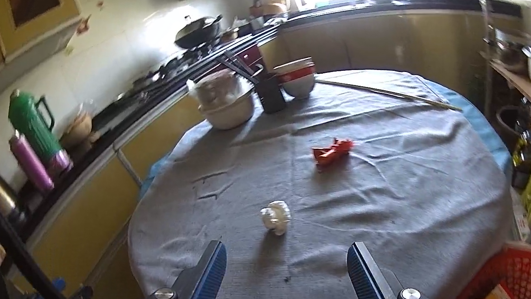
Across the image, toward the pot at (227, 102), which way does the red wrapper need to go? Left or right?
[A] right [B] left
B
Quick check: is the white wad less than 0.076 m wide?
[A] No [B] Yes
B
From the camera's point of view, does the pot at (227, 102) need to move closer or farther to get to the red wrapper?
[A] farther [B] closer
B
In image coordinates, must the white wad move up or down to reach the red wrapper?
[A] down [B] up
B
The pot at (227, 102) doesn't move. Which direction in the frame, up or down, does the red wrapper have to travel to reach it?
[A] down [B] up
B
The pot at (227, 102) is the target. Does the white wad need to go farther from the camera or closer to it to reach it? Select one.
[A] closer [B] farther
B
